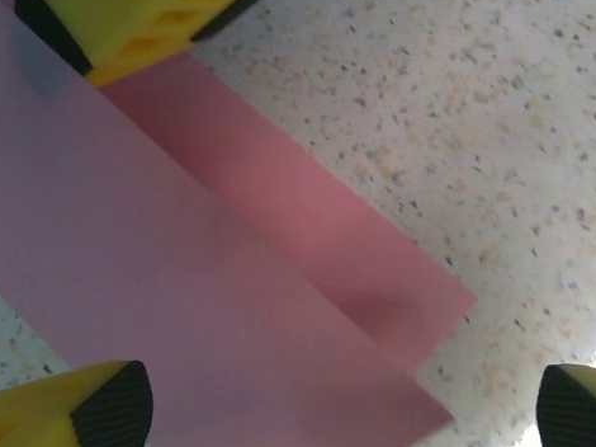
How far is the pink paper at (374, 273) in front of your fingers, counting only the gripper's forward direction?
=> That'd be 2.0 in.
